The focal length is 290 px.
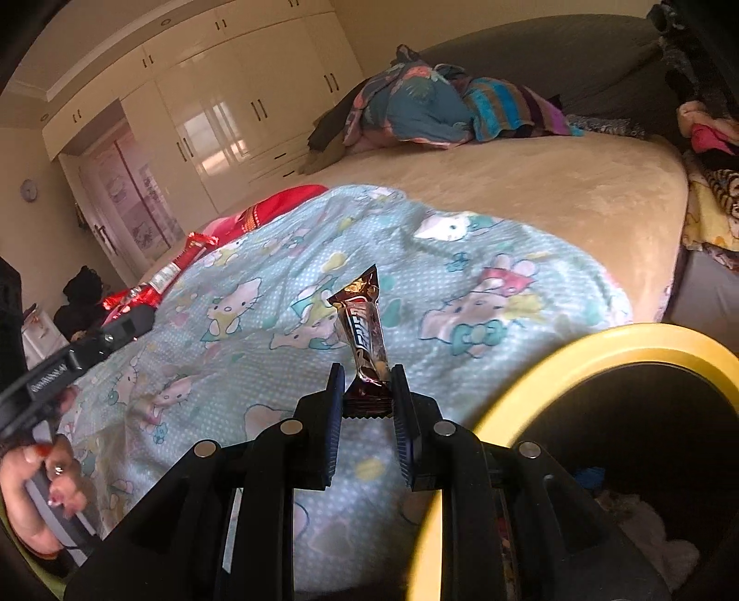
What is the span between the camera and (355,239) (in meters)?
0.372

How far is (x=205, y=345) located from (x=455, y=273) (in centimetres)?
33.8

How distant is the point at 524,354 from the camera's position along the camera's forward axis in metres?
0.165

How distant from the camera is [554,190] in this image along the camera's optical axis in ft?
1.246

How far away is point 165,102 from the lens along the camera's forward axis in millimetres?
1616

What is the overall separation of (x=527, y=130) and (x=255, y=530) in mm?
1076

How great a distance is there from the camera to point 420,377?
18.8cm

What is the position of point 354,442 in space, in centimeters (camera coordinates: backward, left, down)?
(-16.6, 0.8, 8.9)

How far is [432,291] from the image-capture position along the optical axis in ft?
0.821

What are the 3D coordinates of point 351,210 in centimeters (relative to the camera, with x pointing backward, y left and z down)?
(-49.9, 2.8, -16.9)

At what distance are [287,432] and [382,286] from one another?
8.63 inches

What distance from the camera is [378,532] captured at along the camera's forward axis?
4.93 inches

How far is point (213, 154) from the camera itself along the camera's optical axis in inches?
83.27

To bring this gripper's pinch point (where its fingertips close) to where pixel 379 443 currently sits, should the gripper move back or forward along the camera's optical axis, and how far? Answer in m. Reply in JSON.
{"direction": "forward", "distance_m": 0.031}

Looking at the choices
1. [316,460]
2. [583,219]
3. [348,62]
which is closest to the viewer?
[316,460]

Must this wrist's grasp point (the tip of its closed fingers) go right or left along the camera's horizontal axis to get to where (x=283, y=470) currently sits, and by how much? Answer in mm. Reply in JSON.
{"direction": "left", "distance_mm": 22}

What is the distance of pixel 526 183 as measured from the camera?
1.432 ft

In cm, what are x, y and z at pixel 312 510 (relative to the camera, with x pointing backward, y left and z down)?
(-13.8, 3.3, 12.7)

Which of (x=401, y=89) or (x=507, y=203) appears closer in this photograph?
(x=507, y=203)

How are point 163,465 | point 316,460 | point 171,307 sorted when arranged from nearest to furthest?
point 316,460, point 163,465, point 171,307

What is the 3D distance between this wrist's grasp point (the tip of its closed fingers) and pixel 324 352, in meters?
0.132

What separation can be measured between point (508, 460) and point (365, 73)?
131.75 inches

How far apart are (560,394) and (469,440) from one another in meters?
0.112

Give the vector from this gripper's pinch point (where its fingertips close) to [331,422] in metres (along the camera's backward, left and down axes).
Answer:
(0.046, 0.012, 0.001)

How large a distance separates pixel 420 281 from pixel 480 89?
998 mm

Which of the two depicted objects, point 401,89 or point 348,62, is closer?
point 401,89

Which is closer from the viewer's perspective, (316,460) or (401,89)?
(316,460)
